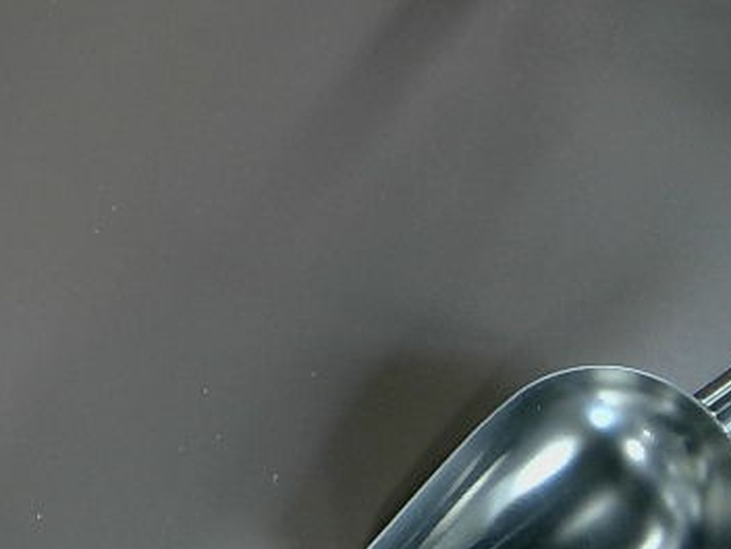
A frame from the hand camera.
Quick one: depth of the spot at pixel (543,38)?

41.3 cm.

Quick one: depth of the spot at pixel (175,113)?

39.1 cm.

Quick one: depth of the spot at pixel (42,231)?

38.0 cm.

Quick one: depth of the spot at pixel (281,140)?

39.5 cm.

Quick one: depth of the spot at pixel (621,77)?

41.4 cm.

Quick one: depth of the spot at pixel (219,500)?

37.6 cm.

